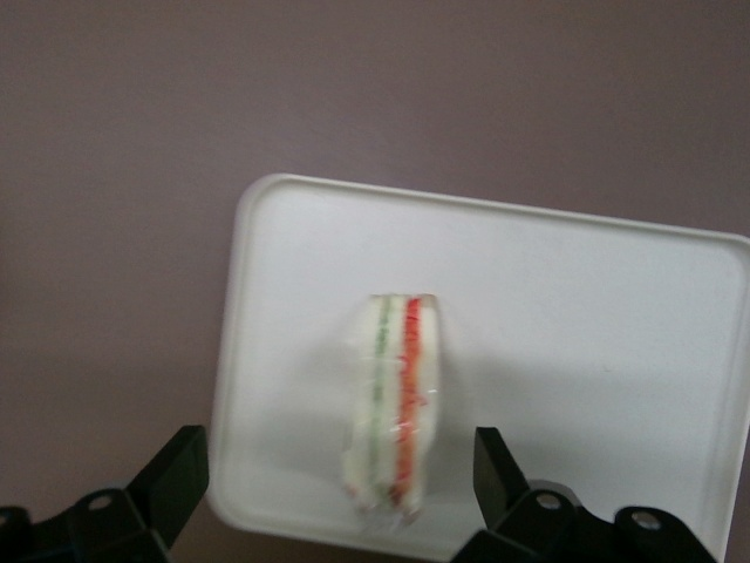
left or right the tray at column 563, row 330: Right.
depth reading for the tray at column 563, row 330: 330 millimeters.
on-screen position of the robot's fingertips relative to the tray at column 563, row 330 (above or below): Below.
